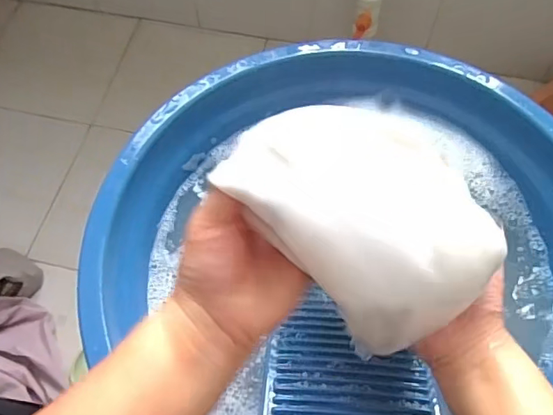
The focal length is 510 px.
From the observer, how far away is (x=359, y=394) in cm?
44.5

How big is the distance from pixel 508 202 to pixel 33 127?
0.901 m

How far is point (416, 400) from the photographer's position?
1.437ft

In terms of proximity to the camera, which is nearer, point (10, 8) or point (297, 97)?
point (297, 97)

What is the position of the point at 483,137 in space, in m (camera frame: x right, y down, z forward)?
(0.230, -0.078, 0.569)

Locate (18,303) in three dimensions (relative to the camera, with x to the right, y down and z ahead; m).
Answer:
(-0.428, 0.159, 0.846)

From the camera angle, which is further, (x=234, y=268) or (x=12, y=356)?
(x=12, y=356)

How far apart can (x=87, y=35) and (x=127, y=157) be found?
0.800 metres

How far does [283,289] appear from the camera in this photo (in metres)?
0.287

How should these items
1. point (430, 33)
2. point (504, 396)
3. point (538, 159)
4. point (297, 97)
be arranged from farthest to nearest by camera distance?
point (430, 33)
point (297, 97)
point (538, 159)
point (504, 396)

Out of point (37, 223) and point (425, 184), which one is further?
point (37, 223)

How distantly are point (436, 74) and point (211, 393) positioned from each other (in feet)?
1.429

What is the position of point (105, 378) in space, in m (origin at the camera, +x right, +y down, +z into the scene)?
(-0.091, 0.091, 0.272)

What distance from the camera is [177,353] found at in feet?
0.899

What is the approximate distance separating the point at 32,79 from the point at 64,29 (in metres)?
0.155

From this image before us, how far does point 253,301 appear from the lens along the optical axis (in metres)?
0.283

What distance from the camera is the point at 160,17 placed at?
1192 millimetres

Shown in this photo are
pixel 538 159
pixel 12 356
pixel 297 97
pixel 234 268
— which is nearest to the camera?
pixel 234 268

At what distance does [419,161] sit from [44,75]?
1067 mm

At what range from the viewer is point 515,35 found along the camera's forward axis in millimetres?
1021

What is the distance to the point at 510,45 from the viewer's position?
1.038 m

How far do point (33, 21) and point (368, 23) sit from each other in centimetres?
80.2

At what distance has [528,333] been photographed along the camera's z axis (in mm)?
491
